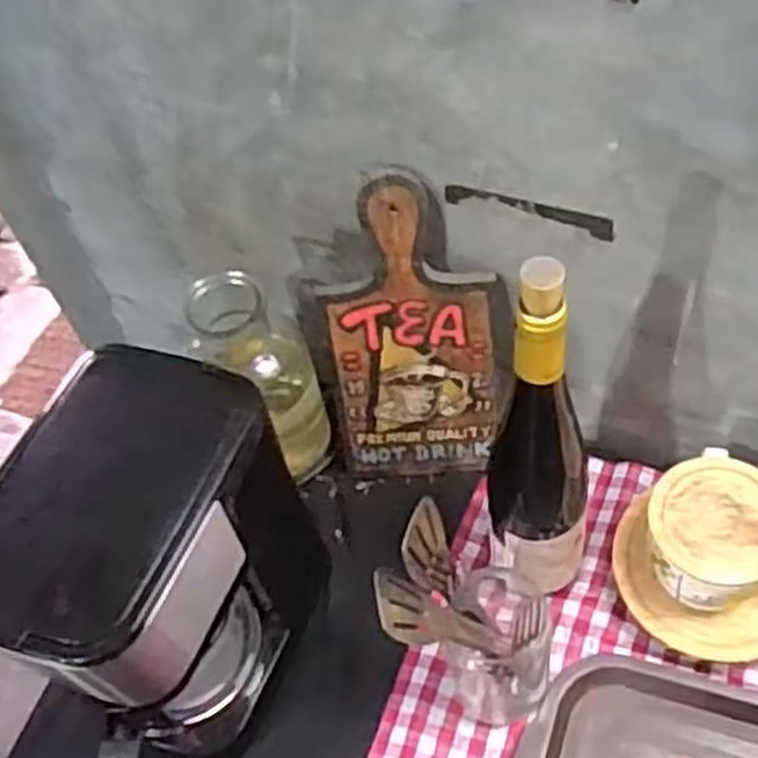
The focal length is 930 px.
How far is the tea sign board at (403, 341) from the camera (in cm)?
74.7
